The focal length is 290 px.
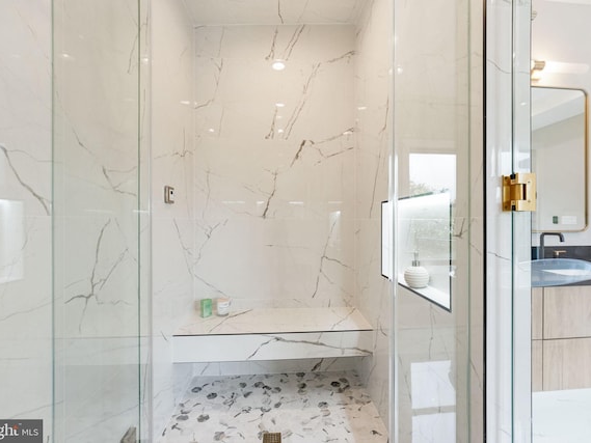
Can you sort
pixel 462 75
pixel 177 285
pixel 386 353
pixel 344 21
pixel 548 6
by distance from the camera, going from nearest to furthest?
pixel 548 6 < pixel 462 75 < pixel 386 353 < pixel 177 285 < pixel 344 21

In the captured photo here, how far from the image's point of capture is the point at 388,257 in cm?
150

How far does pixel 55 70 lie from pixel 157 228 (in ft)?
2.74

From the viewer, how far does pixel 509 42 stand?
67 cm

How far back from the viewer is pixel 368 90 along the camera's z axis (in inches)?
69.3

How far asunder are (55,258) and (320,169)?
1642 mm

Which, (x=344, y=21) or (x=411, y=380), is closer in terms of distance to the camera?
(x=411, y=380)

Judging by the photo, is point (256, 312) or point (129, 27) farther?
point (256, 312)

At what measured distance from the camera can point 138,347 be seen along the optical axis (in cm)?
120

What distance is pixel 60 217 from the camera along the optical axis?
79 centimetres

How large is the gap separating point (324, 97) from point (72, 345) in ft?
6.54

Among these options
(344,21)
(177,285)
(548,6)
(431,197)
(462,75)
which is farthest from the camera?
(344,21)

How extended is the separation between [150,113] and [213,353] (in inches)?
51.7

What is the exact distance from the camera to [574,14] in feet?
2.10

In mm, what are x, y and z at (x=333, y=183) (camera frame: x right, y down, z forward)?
(288, -285, 2119)

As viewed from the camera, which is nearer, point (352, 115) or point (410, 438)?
point (410, 438)

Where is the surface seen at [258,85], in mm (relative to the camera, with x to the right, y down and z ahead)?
(-270, -994, 2104)

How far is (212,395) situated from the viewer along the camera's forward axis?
5.89 feet

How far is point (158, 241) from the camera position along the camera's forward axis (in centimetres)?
149

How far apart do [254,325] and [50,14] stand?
5.32ft

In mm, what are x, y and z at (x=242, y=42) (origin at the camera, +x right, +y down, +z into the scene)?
(-382, -1308, 2100)

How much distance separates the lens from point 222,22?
2.06 m

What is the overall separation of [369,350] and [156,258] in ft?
4.27
